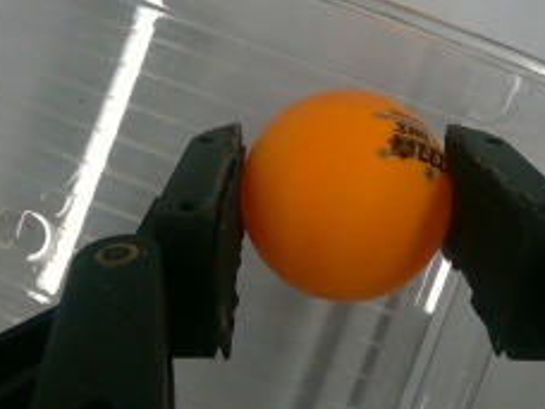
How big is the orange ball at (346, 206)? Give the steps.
Real size ≈ 3.3 cm
Edge pixels: (346, 92), (346, 300)
Size in pixels = 300 - 92 = 208 px
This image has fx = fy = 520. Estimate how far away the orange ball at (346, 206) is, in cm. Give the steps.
Distance from the camera = focal length × real size / size in pixels = 520 × 3.3 / 208 = 8.2 cm
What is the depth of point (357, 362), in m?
0.157
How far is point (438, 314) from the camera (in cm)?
15.6
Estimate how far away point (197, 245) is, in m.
0.070
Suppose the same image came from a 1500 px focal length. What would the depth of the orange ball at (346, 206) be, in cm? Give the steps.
Distance from the camera = focal length × real size / size in pixels = 1500 × 3.3 / 208 = 23.8 cm
